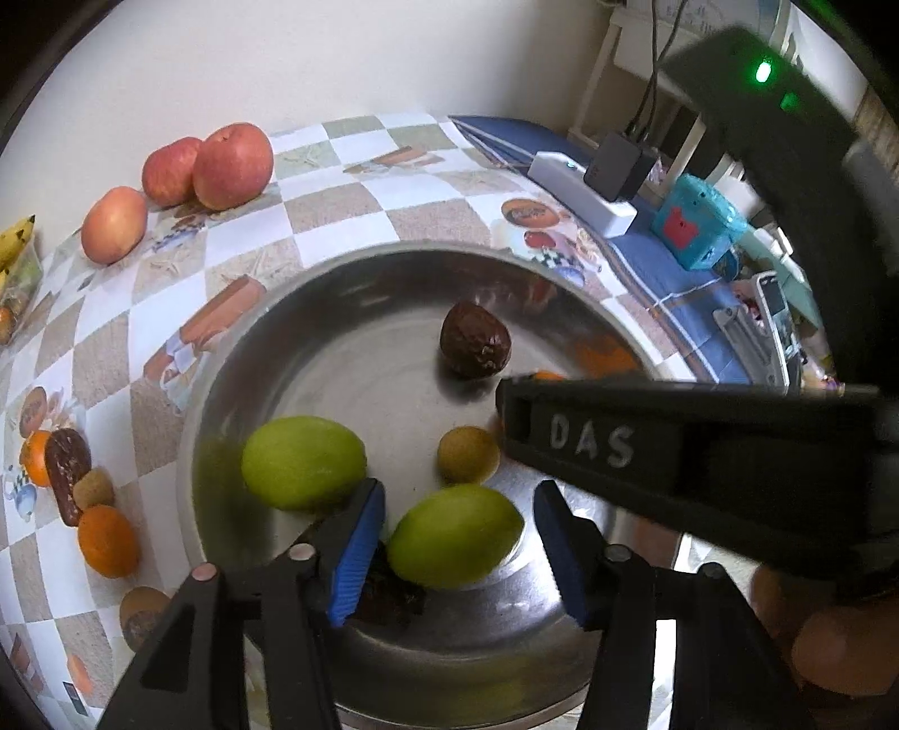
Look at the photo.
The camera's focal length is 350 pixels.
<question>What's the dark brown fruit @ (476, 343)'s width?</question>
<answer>3.7 cm</answer>
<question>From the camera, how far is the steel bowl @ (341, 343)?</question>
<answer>17.3 cm</answer>
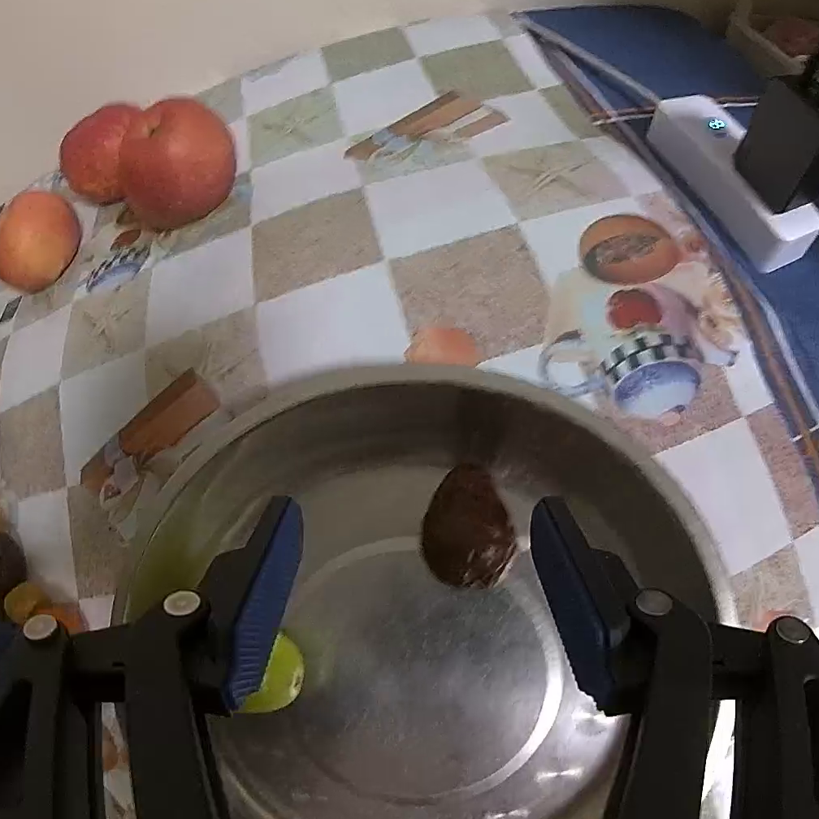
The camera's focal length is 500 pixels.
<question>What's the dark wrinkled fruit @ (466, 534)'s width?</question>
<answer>3.1 cm</answer>
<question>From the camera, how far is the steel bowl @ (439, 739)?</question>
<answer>15.5 cm</answer>
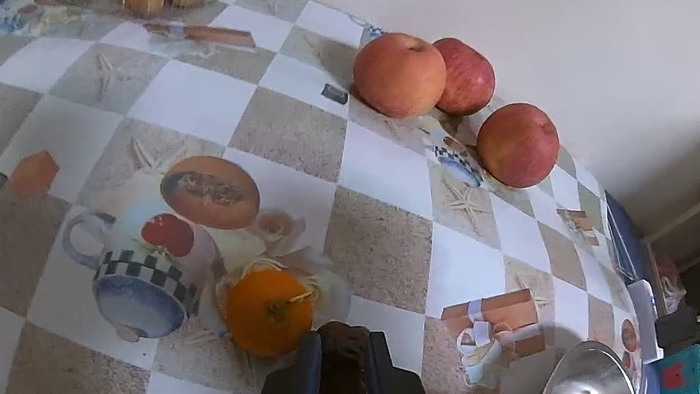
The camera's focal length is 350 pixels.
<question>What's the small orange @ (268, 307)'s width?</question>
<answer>3.4 cm</answer>
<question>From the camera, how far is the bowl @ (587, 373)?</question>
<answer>22.1 cm</answer>
